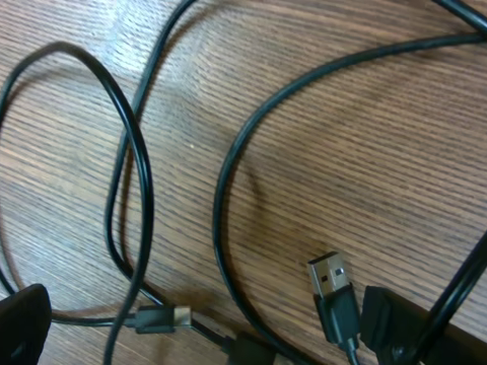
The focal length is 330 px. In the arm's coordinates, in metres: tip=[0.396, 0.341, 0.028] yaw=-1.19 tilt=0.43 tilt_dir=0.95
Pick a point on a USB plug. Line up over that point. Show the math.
USB plug: pixel (337, 304)
Where the gripper would land: (233, 263)
Gap right in the picture: about 0.038 m
Gap up in the picture: about -0.009 m
Picture right, in the arm's axes = (cos(yaw), sin(yaw)) = (cos(-1.19), sin(-1.19)) = (0.372, -0.928)
Picture up, in the arm's axes = (-sin(yaw), cos(yaw)) = (0.928, 0.372)
Move = gap right * picture right + gap up * picture up = 0.038 * (0.372, -0.928) + (-0.009) * (0.928, 0.372) = (0.006, -0.039) m
Target = tip + move = (0.396, 0.341) + (0.006, -0.039) = (0.402, 0.302) m
Length of the move = sqrt(0.006^2 + (-0.039)^2) = 0.039 m
Already lined up (within 0.02 m)? 0.039 >= 0.02, so no
